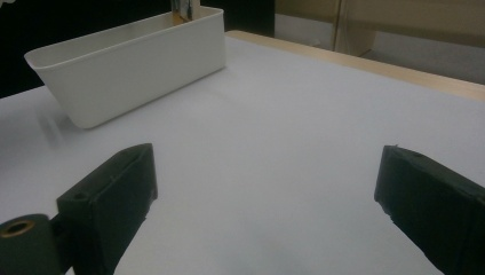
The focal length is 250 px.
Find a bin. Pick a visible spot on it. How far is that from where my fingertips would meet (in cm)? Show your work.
Where the fingertips would meet: at (261, 151), depth ~ 11.2 cm
Bin: at (130, 63), depth ~ 33.4 cm
Ahead = object depth - fingertip depth = 33.4 - 11.2 = 22.2 cm
Right of the fingertips ~ -15.8 cm
Down from the fingertips ~ -10.6 cm
Distance = sqrt(ahead**2 + right**2 + down**2) = sqrt(22.2**2 + (-15.8)**2 + (-10.6)**2) = 29.2 cm
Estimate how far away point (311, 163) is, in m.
0.26
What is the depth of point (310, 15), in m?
1.82
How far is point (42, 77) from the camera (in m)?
0.29
